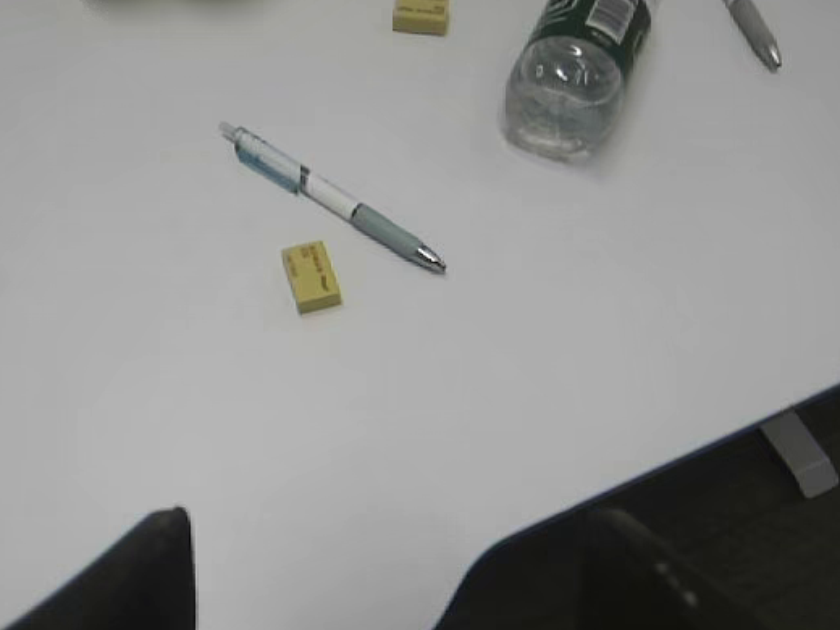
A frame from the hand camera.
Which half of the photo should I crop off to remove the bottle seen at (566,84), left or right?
right
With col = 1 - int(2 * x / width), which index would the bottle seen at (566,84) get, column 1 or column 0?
column 0
